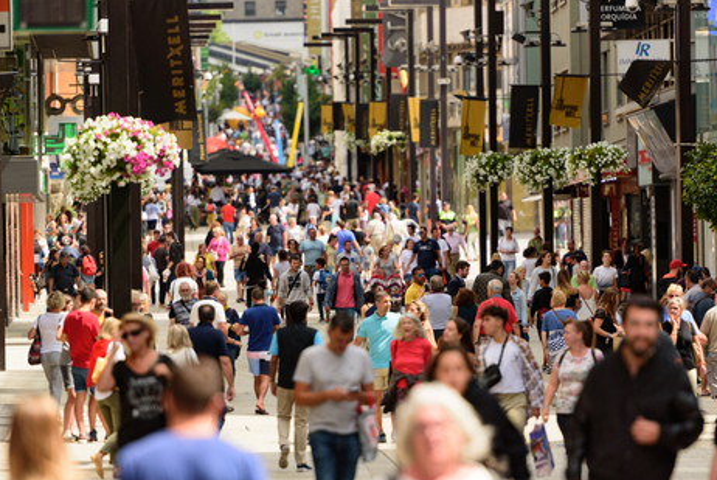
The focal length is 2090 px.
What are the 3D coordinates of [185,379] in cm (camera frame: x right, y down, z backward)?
(-56, 45, -676)

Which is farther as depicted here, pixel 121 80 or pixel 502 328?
pixel 121 80

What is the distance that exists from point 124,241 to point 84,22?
7.66 meters

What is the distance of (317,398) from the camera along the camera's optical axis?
1277 centimetres

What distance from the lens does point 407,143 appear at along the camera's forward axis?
76804 mm

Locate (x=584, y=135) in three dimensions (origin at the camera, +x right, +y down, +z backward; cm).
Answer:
(621, -286, -5754)

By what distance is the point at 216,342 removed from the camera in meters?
17.5

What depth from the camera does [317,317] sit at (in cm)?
3977

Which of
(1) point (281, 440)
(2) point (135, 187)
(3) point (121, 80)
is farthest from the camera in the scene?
(2) point (135, 187)

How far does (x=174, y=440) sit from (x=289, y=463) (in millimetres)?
12067

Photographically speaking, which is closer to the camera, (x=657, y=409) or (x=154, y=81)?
(x=657, y=409)

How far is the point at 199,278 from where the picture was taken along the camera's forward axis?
34934mm

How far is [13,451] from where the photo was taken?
7.25 m

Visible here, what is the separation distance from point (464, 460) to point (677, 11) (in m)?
23.9

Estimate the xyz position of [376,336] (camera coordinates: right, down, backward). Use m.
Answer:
(0.17, 0.89, -19.40)

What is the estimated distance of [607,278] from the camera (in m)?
31.5

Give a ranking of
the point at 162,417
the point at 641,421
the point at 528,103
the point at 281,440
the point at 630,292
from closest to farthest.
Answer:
the point at 641,421
the point at 162,417
the point at 281,440
the point at 630,292
the point at 528,103

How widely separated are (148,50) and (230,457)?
17.6m

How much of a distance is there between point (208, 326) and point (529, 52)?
165ft

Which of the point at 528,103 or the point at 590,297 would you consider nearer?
the point at 590,297

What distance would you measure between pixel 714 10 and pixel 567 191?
1864 cm

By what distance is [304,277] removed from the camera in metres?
31.5

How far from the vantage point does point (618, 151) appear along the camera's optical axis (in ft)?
135
